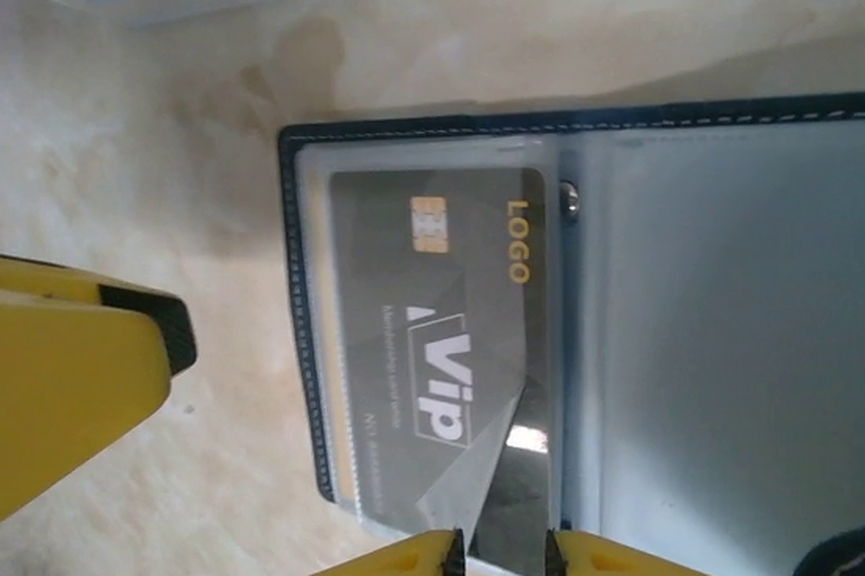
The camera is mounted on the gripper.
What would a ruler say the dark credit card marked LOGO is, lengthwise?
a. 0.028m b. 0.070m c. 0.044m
a
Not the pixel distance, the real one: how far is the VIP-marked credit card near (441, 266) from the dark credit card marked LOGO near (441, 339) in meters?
0.016m
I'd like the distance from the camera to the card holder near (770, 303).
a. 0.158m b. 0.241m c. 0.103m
c
